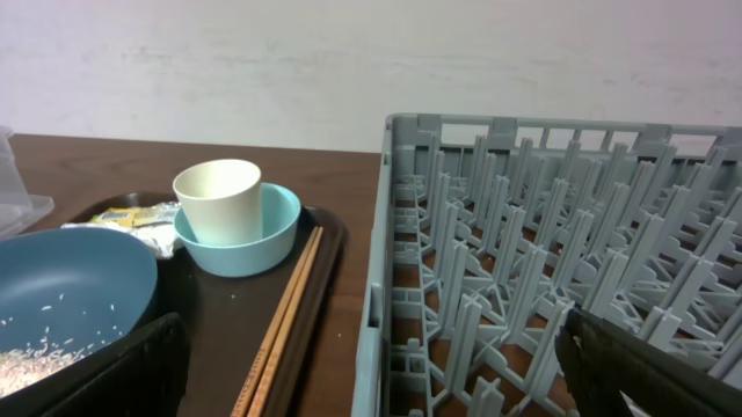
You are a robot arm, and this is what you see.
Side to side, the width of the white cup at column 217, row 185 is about 6.6 cm.
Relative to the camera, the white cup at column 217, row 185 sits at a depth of 36.0 cm.
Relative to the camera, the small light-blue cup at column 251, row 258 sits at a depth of 33.8 cm.
